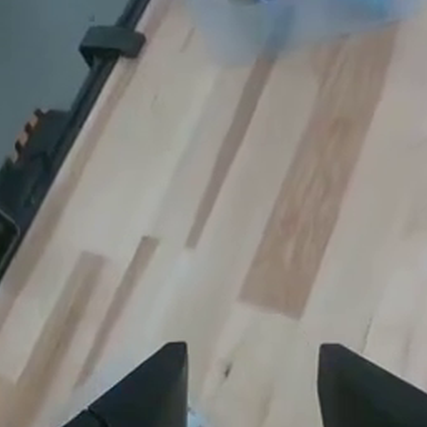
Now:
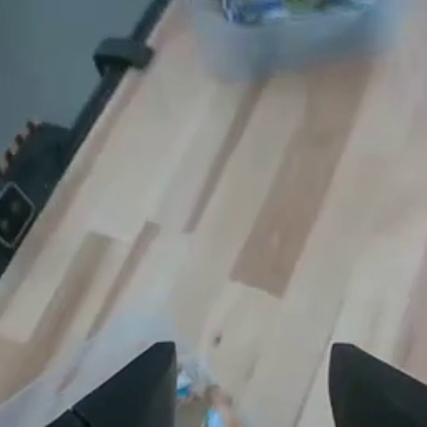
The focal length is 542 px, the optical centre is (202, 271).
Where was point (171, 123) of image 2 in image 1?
[167, 119]
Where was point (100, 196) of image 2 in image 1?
[91, 209]
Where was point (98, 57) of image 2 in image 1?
[85, 48]
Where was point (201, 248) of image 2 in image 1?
[206, 264]
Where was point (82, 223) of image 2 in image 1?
[72, 242]
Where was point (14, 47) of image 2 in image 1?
[17, 31]
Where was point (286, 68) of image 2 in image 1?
[294, 46]
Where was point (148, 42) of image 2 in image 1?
[138, 28]
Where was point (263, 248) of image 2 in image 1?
[275, 261]
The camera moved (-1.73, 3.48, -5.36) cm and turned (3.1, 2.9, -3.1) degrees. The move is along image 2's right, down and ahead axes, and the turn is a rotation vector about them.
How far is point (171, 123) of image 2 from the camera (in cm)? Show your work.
Match in image 1: (167, 119)
Lens distortion: small
With the camera's turn undone = (167, 119) rotated by (-3.1, -2.9, 3.1) degrees = (147, 147)
Disparity in x = 147 - 171 = -24 px
Pixels from centre = 147 - 202 = -55 px
Depth = (focal length * move right - pixels from centre * move ahead) / disparity = (542 * (-1.73) - (-55) * (-5.36)) / (-24) = (-937.66 - 294.8) / (-24) = -1232.46 / (-24) = 51.4 cm
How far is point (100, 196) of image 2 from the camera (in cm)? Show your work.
Match in image 1: (91, 209)
Lens distortion: small
With the camera's turn undone = (91, 209) rotated by (-3.1, -2.9, 3.1) degrees = (66, 231)
Disparity in y = 231 - 196 = 35 px
Pixels from centre = 231 - 271 = -40 px
Depth = (focal length * move down - pixels from centre * move ahead) / disparity = (542 * 3.48 - (-40) * (-5.36)) / 35 = (1886.16 - 214.4) / 35 = 1671.76 / 35 = 47.8 cm
